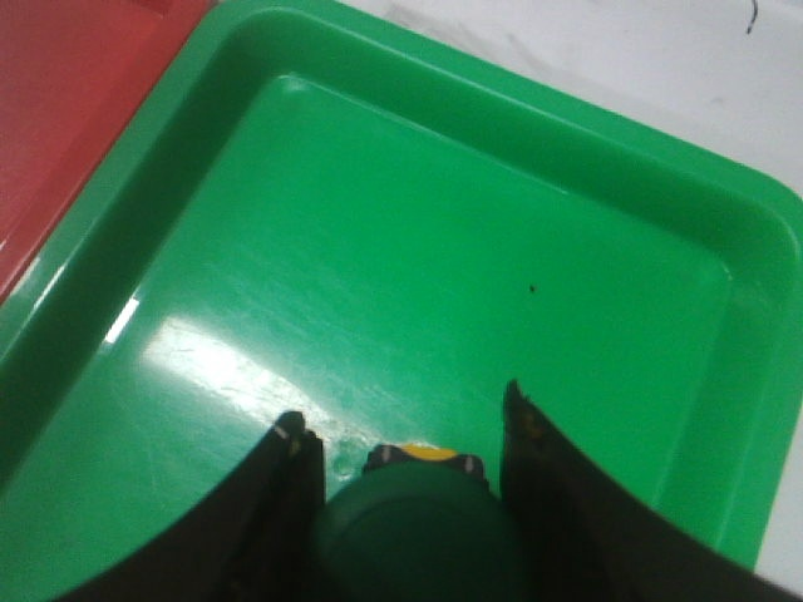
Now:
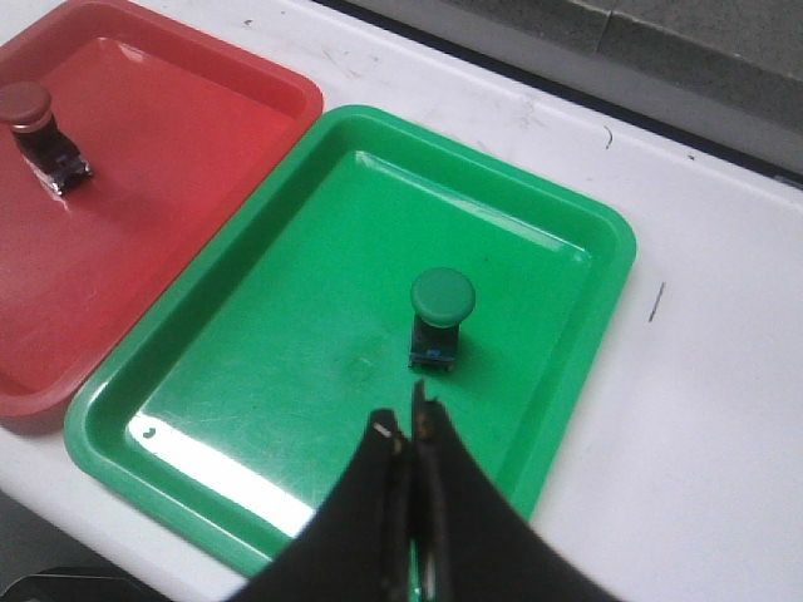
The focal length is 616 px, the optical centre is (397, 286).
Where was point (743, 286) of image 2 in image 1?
out of view
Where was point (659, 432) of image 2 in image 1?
out of view
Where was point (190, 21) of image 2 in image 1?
out of view
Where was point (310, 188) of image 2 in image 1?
[198, 165]
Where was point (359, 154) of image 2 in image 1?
[290, 82]
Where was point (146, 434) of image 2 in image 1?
out of view
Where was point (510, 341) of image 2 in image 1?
hidden
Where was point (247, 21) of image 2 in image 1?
out of view
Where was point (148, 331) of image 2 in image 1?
out of view
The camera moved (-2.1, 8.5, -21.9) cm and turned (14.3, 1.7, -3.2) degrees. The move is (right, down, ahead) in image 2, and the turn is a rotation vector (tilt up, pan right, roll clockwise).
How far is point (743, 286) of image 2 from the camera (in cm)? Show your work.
Match in image 1: out of view, so can't triangulate
Depth by eye ≈ 46.4 cm
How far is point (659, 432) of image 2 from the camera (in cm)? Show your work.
Match in image 1: out of view, so can't triangulate
Depth by eye ≈ 39.9 cm
